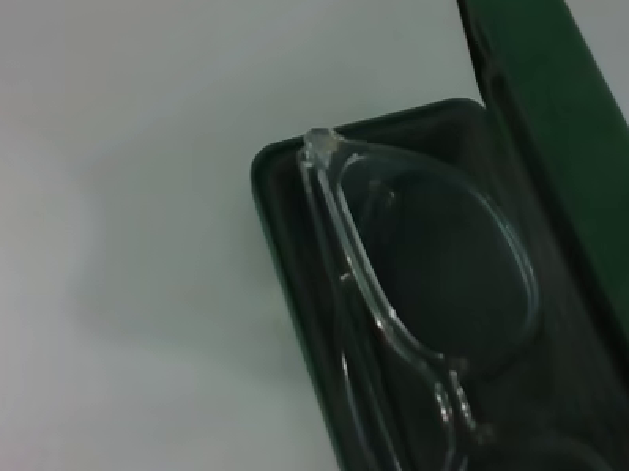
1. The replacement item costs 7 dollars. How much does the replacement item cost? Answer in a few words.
7 dollars
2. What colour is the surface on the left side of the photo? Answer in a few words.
Light grey
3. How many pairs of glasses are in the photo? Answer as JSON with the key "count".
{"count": 1}
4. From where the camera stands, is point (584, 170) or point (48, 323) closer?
Should be point (584, 170).
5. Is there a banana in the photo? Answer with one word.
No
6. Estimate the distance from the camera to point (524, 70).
That's 183 mm.
